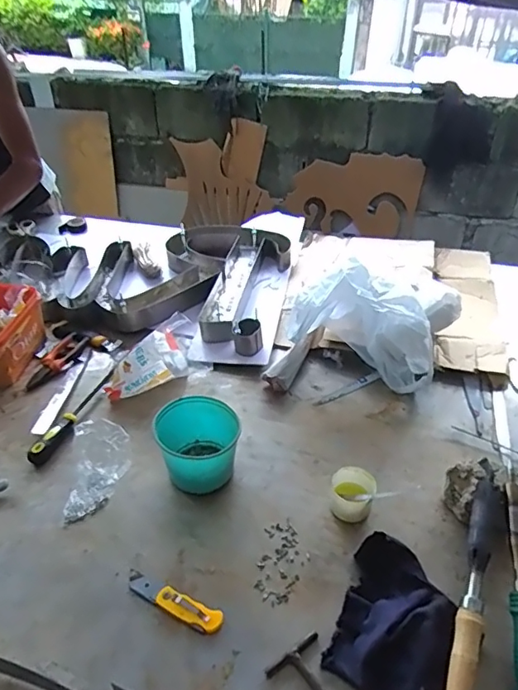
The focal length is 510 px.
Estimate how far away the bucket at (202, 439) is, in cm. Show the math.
Edges: (197, 395), (197, 495)
Physical span parallel to the image plane: about 15.9 cm
Apparent span = 495 - 395 = 100 px
Distance = focal length * physical span / apparent span = 510 * 15.9 / 100 = 81.1 cm
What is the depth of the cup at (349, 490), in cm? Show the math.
Edges: (352, 466), (352, 524)
Physical span parallel to the image plane: about 8.9 cm
Apparent span = 524 - 466 = 58 px
Distance = focal length * physical span / apparent span = 510 * 8.9 / 58 = 78.3 cm
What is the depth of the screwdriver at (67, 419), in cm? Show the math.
Edges: (113, 373), (27, 460)
Physical span parallel to the image plane: about 21.8 cm
Apparent span = sqrt((113 - 27)^2 + (460 - 373)^2) = 122 px
Distance = focal length * physical span / apparent span = 510 * 21.8 / 122 = 91.1 cm
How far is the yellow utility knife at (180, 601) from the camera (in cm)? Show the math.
Edges: (128, 582), (221, 626)
Physical span parallel to the image plane: about 13.6 cm
Apparent span = sqrt((221 - 128)^2 + (626 - 582)^2) = 103 px
Distance = focal length * physical span / apparent span = 510 * 13.6 / 103 = 67.3 cm
